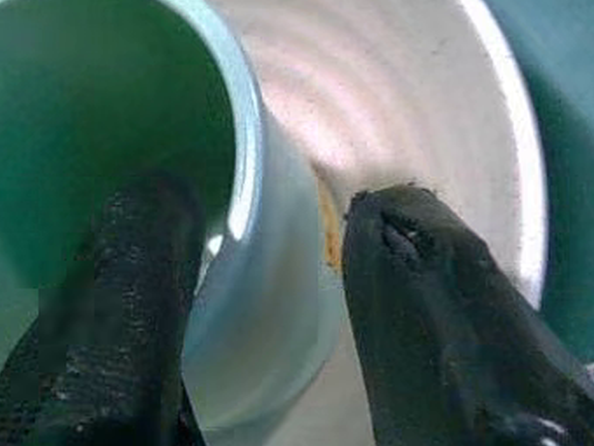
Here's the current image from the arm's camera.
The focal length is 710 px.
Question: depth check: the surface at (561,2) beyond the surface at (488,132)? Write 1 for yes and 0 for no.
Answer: 1

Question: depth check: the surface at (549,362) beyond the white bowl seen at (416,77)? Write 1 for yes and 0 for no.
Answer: 0

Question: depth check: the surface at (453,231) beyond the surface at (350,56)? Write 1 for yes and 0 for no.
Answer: 0

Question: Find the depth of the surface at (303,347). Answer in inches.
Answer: 5.9

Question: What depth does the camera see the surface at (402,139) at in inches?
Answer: 6.1

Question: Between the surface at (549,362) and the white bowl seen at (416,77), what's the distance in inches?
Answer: 3.5

